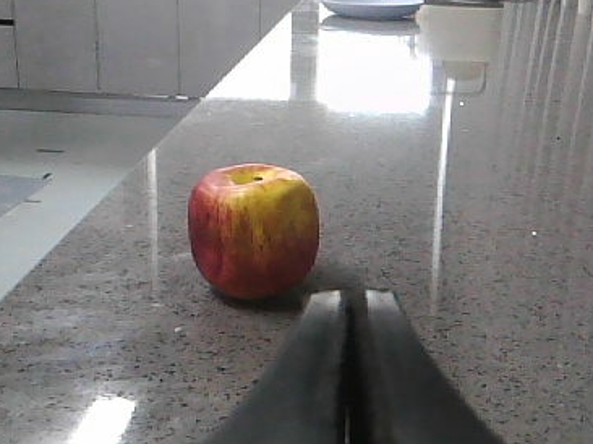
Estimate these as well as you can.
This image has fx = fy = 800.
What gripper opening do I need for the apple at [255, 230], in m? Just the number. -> 0.070
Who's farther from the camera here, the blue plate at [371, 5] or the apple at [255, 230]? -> blue plate
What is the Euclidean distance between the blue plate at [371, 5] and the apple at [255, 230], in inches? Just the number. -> 49.5
